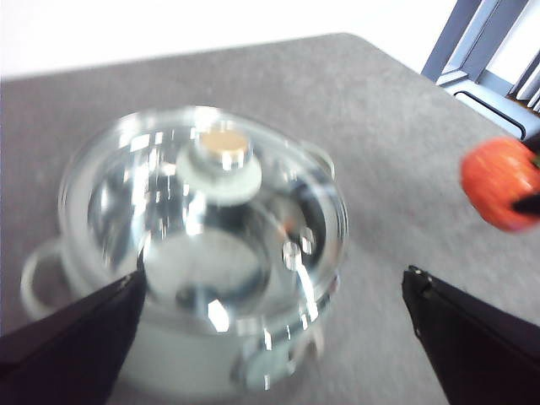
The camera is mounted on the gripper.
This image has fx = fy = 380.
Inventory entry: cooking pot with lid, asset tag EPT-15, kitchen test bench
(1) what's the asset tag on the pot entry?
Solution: EPT-15
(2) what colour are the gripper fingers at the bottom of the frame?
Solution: black
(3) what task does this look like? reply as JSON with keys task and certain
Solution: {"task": "handling a lidded cooking pot, maybe its lid", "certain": false}
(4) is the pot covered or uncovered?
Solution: covered, lid on
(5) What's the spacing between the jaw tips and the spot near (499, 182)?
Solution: 289 mm
